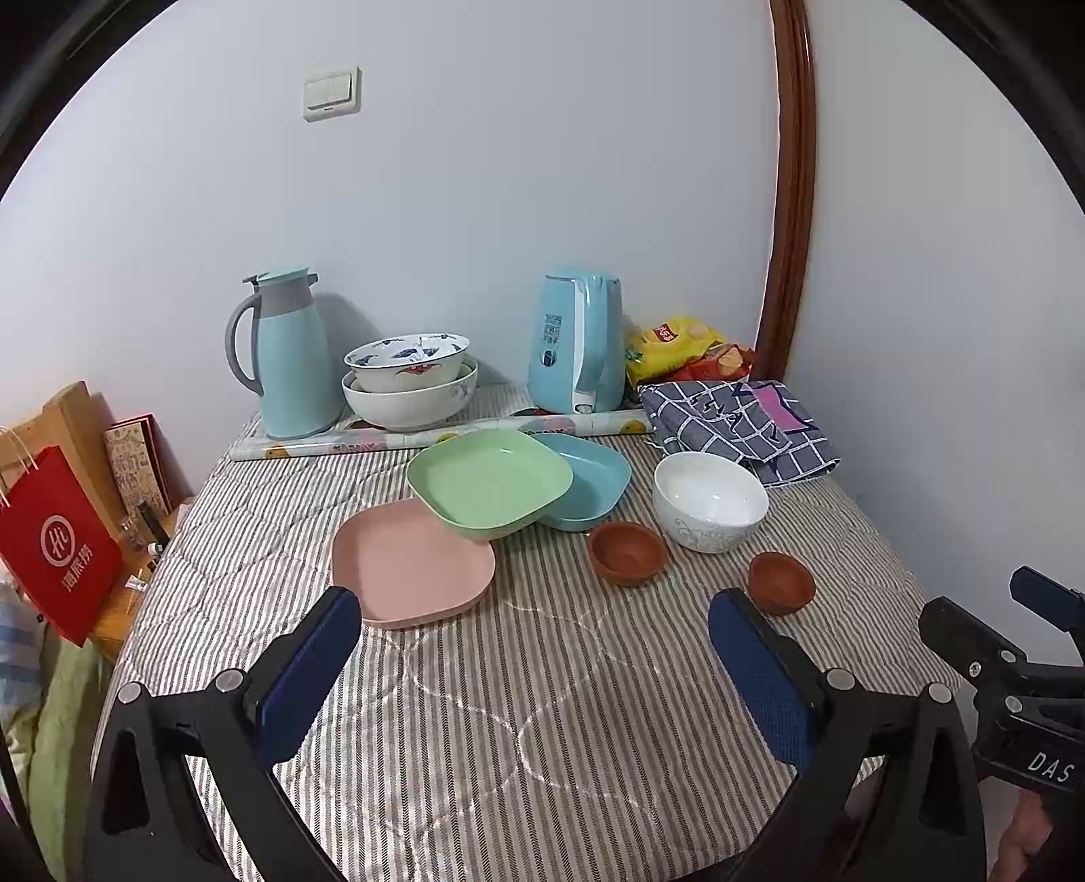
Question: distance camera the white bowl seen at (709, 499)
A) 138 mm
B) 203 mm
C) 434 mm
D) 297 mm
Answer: C

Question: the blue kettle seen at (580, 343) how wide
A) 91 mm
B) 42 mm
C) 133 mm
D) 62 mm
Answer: C

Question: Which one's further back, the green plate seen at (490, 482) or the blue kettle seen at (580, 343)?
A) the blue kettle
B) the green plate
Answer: A

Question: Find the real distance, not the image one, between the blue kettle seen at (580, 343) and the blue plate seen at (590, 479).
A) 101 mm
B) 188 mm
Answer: B

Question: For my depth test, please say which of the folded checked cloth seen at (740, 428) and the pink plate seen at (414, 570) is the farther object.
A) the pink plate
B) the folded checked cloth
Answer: B

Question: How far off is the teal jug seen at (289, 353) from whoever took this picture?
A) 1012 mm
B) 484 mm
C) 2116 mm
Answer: B

